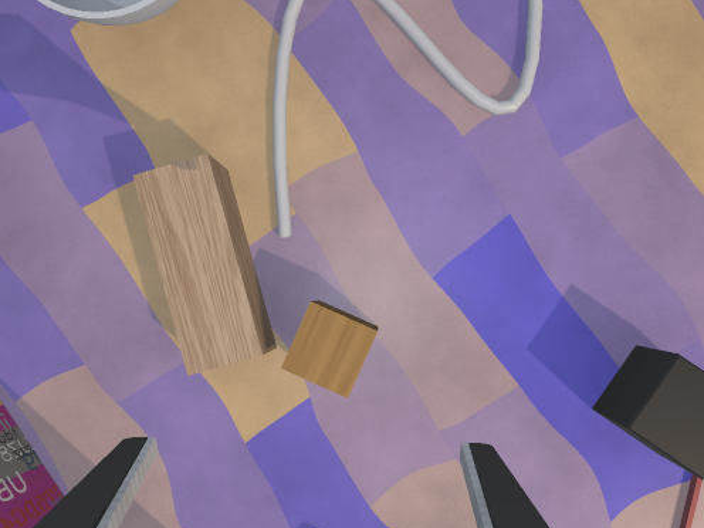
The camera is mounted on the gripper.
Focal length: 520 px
From the viewpoint of this photo, the cube located at (330, 348) is 233 mm away.
The camera sees the block located at (205, 263) at a depth of 241 mm.
The depth of pixel (107, 222) is 278 mm.
